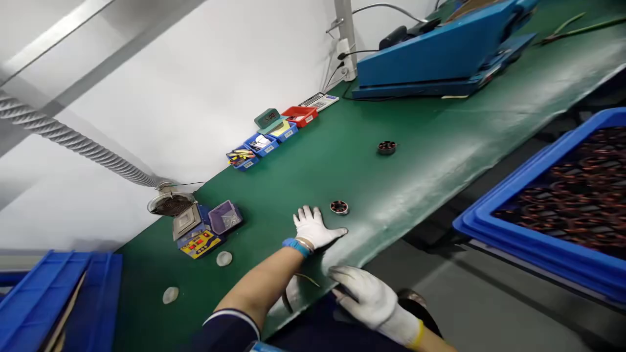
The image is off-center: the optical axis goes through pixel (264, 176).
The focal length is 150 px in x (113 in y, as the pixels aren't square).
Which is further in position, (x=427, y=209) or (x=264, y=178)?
(x=264, y=178)

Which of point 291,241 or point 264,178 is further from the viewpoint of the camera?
point 264,178

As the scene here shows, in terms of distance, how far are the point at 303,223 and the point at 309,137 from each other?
0.56 m

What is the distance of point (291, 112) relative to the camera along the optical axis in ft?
2.95

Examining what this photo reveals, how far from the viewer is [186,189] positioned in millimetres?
942

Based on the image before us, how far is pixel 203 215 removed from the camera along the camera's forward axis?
624mm

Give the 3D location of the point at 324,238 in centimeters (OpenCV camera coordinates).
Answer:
(15.2, 20.9, 39.1)

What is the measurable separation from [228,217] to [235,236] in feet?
0.37

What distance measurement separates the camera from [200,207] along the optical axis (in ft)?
2.22

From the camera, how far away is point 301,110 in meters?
0.88

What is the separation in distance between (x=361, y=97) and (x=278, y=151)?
0.49 metres

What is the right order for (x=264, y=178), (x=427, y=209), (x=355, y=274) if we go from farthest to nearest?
(x=264, y=178) > (x=427, y=209) > (x=355, y=274)

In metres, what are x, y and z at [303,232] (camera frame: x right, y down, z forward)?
(0.110, 0.207, 0.436)

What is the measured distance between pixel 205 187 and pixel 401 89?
1046 millimetres

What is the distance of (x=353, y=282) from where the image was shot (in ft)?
0.99

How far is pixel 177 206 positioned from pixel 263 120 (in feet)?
2.31

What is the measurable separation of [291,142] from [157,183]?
726mm

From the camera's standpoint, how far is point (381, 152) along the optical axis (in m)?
0.50

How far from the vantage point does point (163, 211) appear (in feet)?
2.12

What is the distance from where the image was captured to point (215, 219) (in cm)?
64.2

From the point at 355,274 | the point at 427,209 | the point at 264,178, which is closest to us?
the point at 355,274

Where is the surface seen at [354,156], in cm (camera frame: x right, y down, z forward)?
(38.1, -11.5, 65.8)
